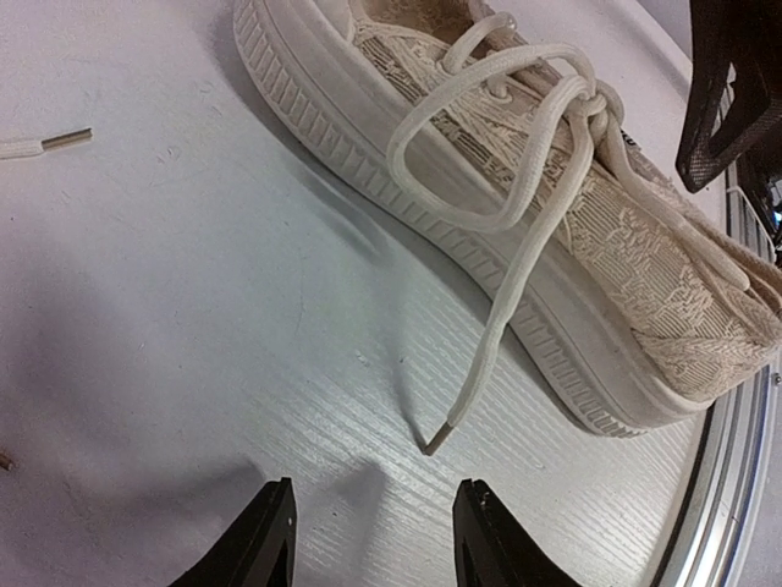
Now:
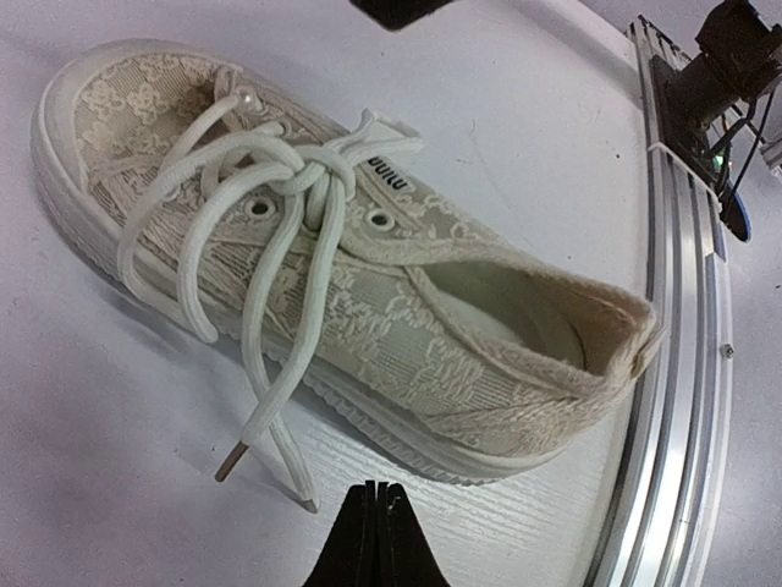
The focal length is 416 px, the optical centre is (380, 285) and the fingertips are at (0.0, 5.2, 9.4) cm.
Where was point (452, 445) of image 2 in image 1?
[653, 376]
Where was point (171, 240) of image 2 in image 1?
[479, 126]
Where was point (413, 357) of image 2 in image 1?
[672, 277]
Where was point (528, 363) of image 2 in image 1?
[742, 301]
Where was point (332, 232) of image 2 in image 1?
[617, 156]
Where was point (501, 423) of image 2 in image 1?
[712, 353]
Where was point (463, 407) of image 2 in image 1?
[692, 332]
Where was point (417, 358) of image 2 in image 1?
[674, 279]
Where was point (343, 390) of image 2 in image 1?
[561, 313]
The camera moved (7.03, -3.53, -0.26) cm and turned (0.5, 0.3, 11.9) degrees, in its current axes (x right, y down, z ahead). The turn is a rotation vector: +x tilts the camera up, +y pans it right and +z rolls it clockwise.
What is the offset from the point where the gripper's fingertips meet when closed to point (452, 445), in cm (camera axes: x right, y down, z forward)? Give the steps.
In image 1: (653, 376)
Lens distortion: too large to triangulate
Depth by eye ≈ 11.4 cm
Right of the camera ≈ 2.1 cm
Down from the camera ≈ 4.6 cm
From the fingertips = (right, down, depth) − fingertips = (2.1, 4.6, 11.4) − (0.0, 5.2, 9.4) = (2.1, -0.6, 2.0) cm
Between the fingers? no
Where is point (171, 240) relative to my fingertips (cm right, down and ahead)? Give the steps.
In image 1: (479, 126)
Lens distortion: too large to triangulate
Depth by eye ≈ 10.6 cm
Right of the camera ≈ -5.8 cm
Down from the camera ≈ -1.3 cm
From the fingertips = (right, down, depth) − fingertips = (-5.8, -1.3, 10.6) − (0.0, 5.2, 9.4) = (-5.8, -6.5, 1.2) cm
Between the fingers? no
